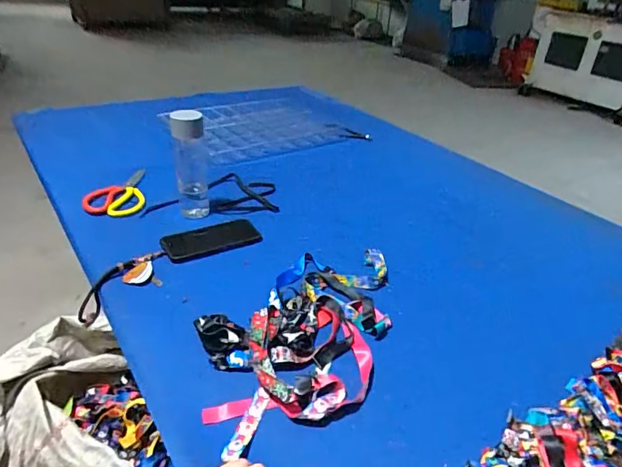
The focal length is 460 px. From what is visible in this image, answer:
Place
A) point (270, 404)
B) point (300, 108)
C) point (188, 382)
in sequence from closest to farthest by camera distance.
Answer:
point (270, 404)
point (188, 382)
point (300, 108)

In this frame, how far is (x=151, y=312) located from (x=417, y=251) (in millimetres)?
773

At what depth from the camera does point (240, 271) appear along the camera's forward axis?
76.0 cm

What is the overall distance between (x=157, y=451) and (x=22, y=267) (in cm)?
141.9

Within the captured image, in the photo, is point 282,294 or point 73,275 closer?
point 282,294

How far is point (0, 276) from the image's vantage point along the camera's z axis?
192.7 centimetres

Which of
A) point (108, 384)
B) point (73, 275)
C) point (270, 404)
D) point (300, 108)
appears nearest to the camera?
point (270, 404)

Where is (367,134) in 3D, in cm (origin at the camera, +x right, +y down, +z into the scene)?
(16.9, -29.3, 134.4)

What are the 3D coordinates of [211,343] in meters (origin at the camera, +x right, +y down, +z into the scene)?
(-0.130, 0.144, 0.602)

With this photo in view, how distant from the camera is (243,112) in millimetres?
1421

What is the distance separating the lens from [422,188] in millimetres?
1199

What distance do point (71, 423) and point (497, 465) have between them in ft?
2.736

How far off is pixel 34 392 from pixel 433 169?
3.448ft

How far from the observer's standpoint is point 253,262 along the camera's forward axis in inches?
30.97

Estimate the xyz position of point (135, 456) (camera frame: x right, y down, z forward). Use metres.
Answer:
(-0.346, 0.441, 0.911)

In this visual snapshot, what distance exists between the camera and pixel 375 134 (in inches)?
53.41

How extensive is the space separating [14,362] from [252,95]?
101.6cm

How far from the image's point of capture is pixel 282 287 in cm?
70.8

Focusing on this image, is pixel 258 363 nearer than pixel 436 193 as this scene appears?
Yes

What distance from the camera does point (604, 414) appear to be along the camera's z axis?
0.519 meters

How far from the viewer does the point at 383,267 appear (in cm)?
78.9

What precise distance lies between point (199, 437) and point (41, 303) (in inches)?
56.61

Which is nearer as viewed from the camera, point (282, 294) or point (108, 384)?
point (282, 294)
